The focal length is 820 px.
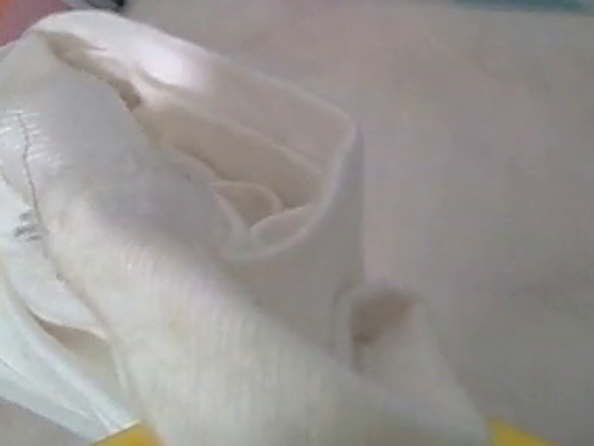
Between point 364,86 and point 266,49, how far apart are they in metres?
0.113

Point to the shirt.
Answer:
[170, 218]

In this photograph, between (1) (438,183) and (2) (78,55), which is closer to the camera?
(2) (78,55)

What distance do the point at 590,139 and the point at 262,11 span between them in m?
0.297

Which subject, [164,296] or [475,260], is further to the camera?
[475,260]

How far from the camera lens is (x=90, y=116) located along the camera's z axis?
0.365ft

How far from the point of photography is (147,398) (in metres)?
0.075

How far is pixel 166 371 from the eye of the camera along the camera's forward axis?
0.075m

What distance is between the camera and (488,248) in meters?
0.403

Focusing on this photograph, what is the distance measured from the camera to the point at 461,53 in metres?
0.460

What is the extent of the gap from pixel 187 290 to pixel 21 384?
132 millimetres

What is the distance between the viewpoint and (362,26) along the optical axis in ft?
1.717

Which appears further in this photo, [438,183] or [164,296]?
[438,183]

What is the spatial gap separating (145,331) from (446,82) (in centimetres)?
40.3

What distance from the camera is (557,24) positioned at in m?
0.424

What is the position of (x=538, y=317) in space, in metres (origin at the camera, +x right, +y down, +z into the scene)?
(0.108, 0.041, 0.372)

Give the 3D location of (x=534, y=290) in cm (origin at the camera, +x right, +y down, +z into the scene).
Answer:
(10.8, 3.0, 37.8)

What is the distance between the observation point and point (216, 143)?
0.124m
